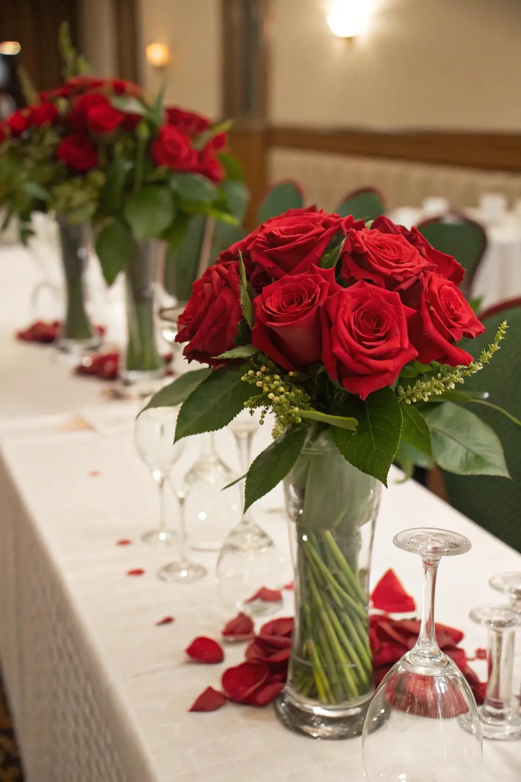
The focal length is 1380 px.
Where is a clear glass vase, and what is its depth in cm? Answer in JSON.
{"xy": [329, 593], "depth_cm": 118.5}
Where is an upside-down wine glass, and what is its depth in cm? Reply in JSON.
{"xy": [248, 547], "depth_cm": 141.8}
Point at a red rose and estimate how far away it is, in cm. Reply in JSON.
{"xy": [365, 338], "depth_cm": 105.0}
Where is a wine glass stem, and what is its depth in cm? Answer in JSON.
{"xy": [427, 624], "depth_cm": 103.9}
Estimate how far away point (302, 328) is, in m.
1.06
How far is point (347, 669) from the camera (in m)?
1.20
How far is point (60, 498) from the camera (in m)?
1.78
